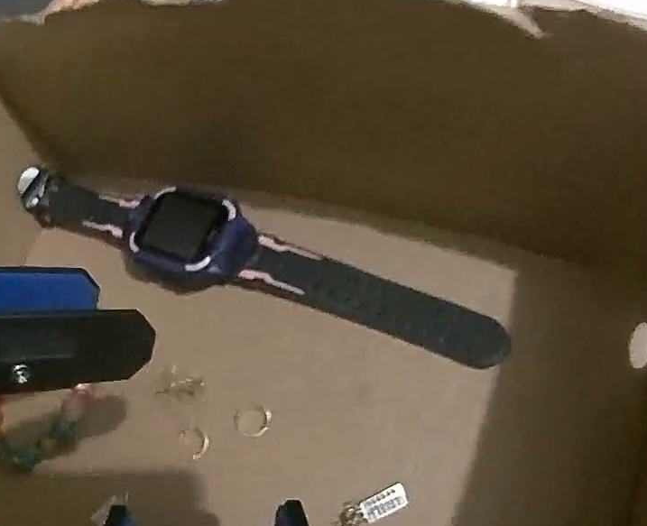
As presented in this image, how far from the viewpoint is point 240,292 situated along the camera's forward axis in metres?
0.250

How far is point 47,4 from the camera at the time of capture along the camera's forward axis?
4.462 feet

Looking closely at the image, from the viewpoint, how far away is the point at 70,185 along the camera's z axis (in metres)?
0.279

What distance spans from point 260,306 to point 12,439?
5.53 inches

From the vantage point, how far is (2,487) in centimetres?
21.8

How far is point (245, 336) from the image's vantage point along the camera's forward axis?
0.788 ft

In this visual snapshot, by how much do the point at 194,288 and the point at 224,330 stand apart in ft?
0.087

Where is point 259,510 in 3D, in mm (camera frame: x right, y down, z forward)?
(-24, 98, 205)

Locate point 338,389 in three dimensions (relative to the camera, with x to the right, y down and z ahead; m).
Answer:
(0.007, 0.051, 0.223)

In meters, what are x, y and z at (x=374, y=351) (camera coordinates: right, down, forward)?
(0.021, 0.036, 0.228)

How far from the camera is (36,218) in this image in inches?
10.91

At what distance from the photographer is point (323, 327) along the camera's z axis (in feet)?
0.775

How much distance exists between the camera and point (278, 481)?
8.24 inches

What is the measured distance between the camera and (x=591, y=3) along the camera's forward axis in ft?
1.095
